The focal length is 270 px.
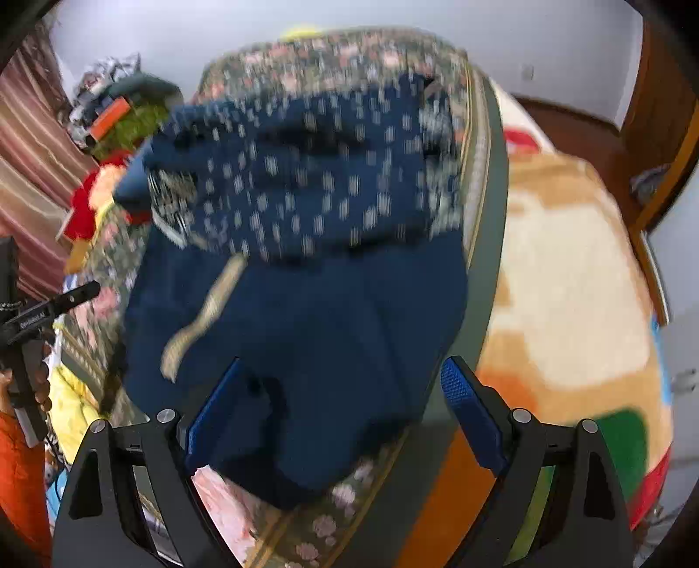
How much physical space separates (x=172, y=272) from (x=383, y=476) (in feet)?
0.91

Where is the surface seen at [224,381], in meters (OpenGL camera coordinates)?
(-0.043, -0.034, -0.088)

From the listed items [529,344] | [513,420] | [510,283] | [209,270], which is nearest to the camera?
[513,420]

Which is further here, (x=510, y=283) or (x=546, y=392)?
(x=510, y=283)

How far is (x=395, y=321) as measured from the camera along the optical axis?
172mm

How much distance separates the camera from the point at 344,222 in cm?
21.9

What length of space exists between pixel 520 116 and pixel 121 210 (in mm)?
816

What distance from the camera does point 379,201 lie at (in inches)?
8.65

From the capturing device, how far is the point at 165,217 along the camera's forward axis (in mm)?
326

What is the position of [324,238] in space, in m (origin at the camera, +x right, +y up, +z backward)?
(-0.013, 0.042, -0.221)

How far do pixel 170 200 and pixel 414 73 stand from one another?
38.7 cm

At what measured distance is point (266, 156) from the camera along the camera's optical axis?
231mm

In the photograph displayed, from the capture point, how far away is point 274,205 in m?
0.23

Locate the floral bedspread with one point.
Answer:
(315, 524)

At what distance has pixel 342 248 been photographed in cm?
21.5

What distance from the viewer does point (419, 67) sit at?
1.272 feet

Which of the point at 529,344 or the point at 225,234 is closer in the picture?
the point at 529,344

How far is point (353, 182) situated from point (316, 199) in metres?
0.04
